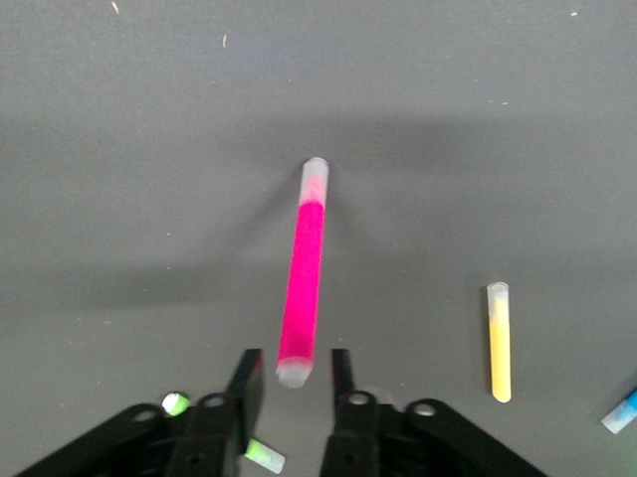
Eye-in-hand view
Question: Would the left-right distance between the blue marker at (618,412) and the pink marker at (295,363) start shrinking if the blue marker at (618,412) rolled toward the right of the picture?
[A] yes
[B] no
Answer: B

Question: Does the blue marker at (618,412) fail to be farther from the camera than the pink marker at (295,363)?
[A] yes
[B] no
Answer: B

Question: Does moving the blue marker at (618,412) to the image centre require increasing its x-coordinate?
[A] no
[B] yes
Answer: A

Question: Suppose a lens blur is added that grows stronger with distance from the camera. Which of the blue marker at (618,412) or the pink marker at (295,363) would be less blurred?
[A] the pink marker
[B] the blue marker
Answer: A

